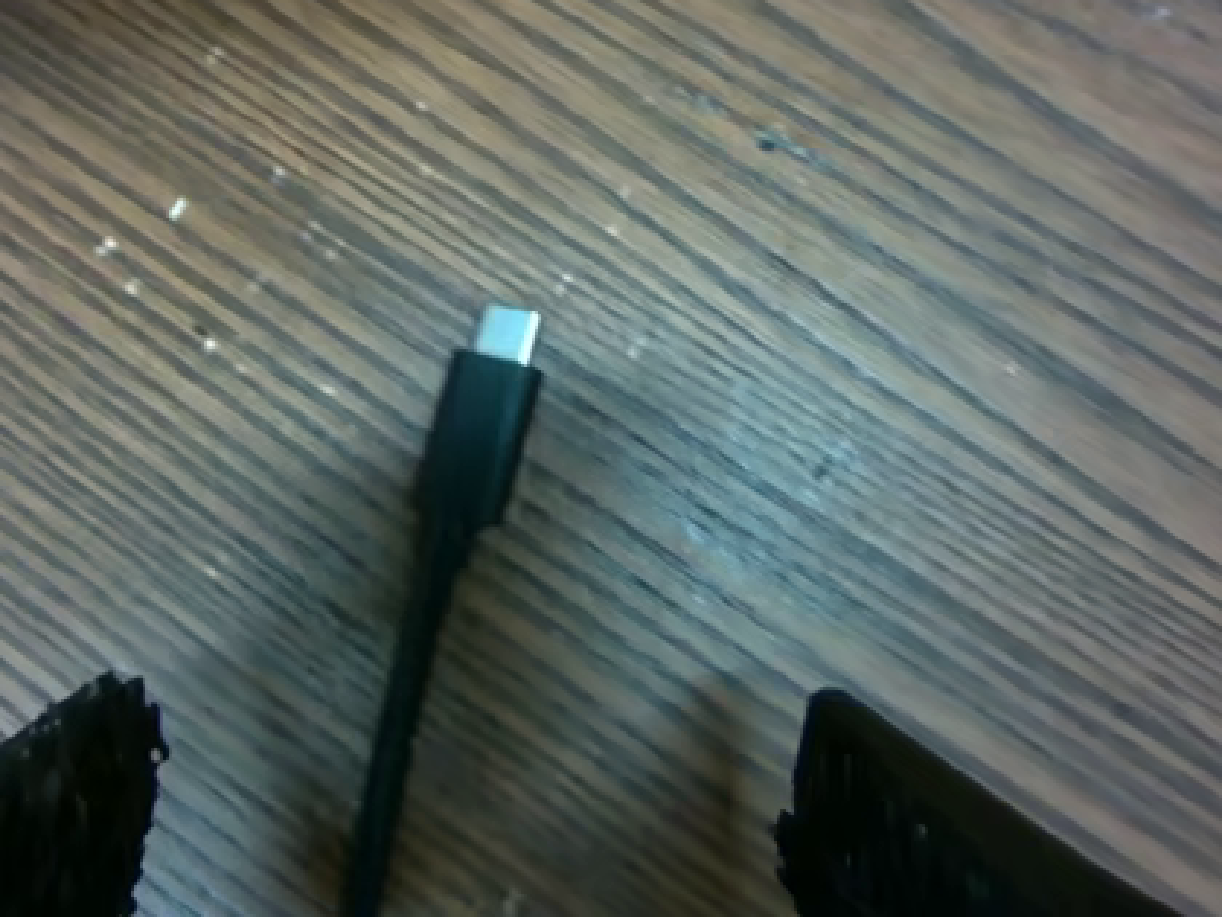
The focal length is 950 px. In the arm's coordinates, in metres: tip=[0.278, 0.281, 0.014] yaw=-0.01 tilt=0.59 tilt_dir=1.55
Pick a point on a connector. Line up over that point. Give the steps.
Connector: pixel (501, 333)
Going straight down, the gripper lands at: (484, 699)
Gap right in the image ≈ 0.002 m
Gap up in the image ≈ 0.046 m
Image right, in the arm's axes = (cos(yaw), sin(yaw)) = (cos(-0.01), sin(-0.01)) = (1.000, -0.010)
Image up, in the arm's axes = (-sin(yaw), cos(yaw)) = (0.010, 1.000)
Move = gap right × image right + gap up × image up = 0.002 × (1.000, -0.010) + 0.046 × (0.010, 1.000) = (0.002, 0.046) m
Goal = tip + move = (0.278, 0.281) + (0.002, 0.046) = (0.280, 0.327) m
Distance to move = √(0.002² + 0.046²) = 0.046 m
Lined up before moving (within 0.02 m)? 0.046 ≥ 0.02, so no
